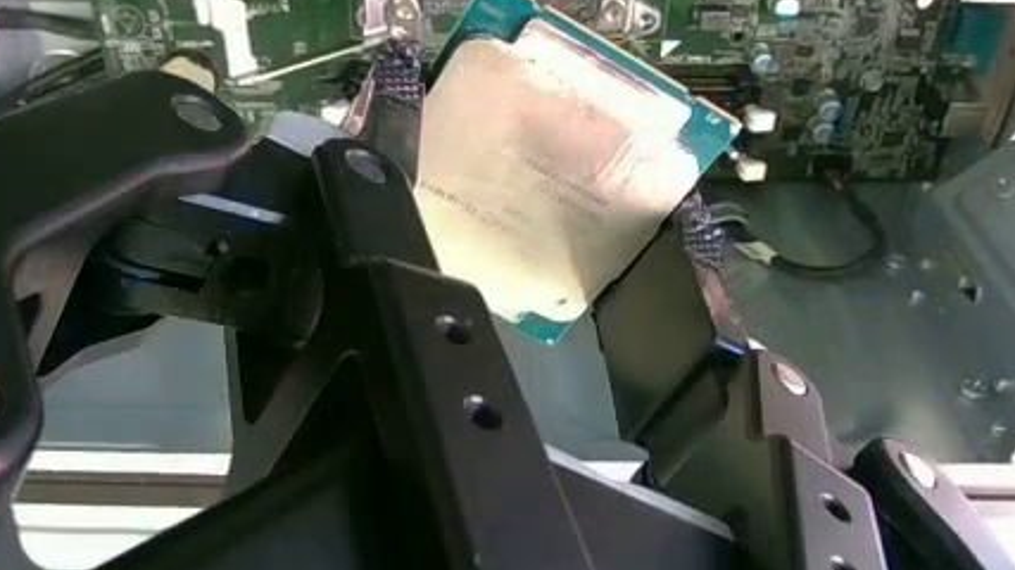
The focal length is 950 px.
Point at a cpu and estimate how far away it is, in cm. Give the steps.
Position in the image: (564, 155)
Opposite edges: (425, 97), (651, 239)
Size in pixels = √((651 − 425)² + (239 − 97)²) = 267 px
Actual size ≈ 4.2 cm
Depth = focal length × actual size / size in pixels = 950 × 4.2 / 267 = 14.9 cm
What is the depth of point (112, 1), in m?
0.321
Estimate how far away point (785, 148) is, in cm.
34.7
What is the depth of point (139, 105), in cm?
9.9
